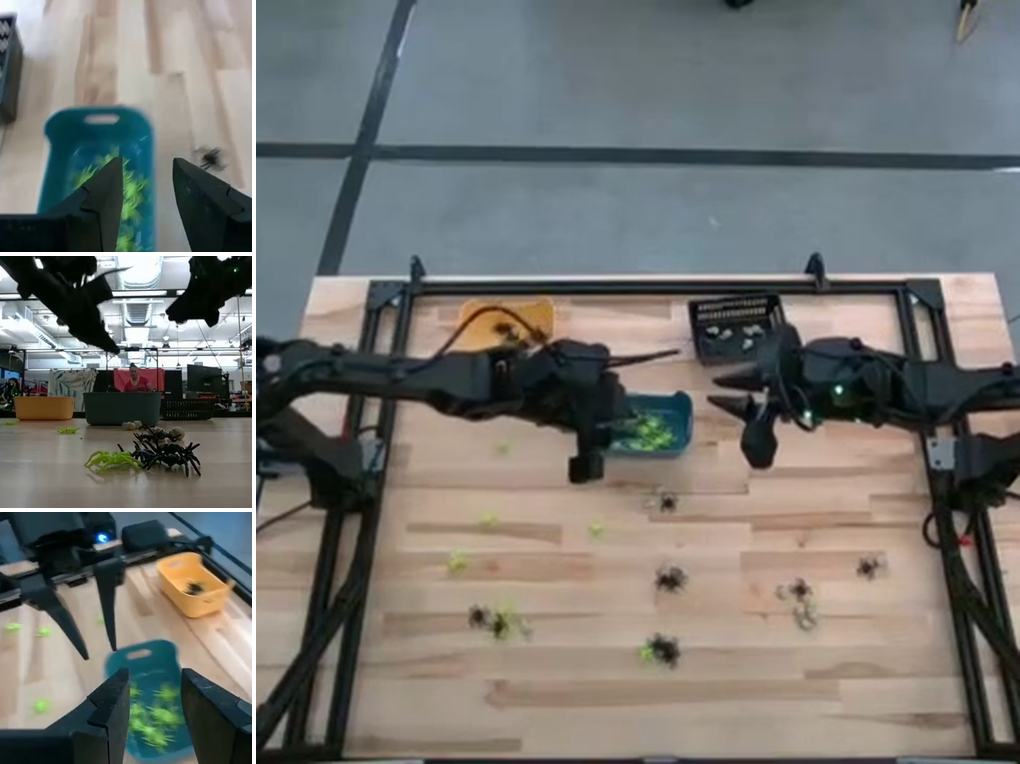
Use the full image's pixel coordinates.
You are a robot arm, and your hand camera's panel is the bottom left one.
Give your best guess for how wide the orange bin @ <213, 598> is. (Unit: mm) About 166 mm.
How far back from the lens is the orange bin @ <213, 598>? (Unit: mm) About 425 mm.
